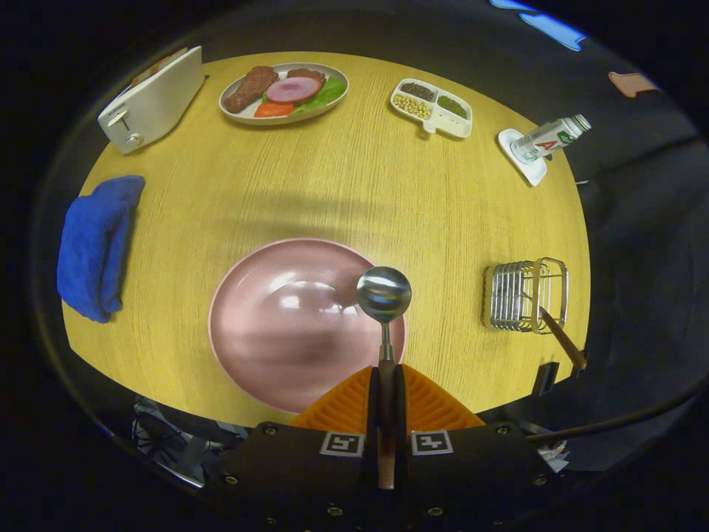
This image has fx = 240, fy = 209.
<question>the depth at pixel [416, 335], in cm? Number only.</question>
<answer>27.4</answer>
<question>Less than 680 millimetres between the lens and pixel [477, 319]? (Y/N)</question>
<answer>Y</answer>
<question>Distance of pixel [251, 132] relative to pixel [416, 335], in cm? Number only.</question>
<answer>39.0</answer>
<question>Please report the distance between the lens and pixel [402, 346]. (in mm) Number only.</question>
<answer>239</answer>
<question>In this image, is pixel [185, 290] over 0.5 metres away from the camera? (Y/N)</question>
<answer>N</answer>
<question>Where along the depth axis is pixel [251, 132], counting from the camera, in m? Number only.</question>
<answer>0.276</answer>
